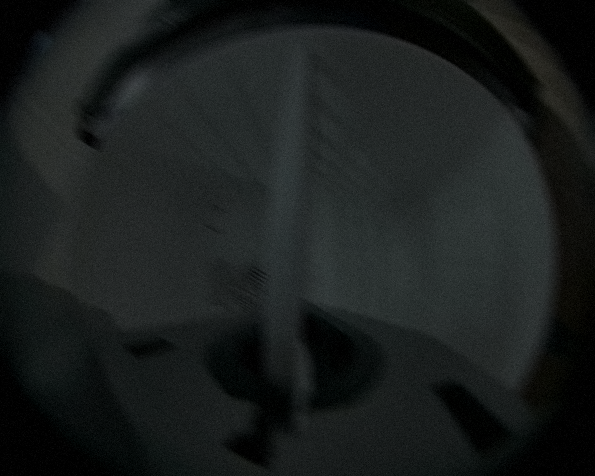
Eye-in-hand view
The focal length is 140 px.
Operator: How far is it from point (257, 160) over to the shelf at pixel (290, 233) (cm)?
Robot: 14.1 cm.
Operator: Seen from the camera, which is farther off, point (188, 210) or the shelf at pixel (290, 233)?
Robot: Point (188, 210).
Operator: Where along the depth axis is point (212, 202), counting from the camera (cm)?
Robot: 25.8 cm.
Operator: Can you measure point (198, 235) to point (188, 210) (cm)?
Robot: 5.5 cm.
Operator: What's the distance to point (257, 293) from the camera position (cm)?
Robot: 22.4 cm.
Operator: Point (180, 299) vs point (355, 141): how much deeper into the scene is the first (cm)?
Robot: 8.6 cm.
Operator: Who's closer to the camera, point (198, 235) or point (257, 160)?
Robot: Point (257, 160).
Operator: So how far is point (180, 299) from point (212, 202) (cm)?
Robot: 20.6 cm.
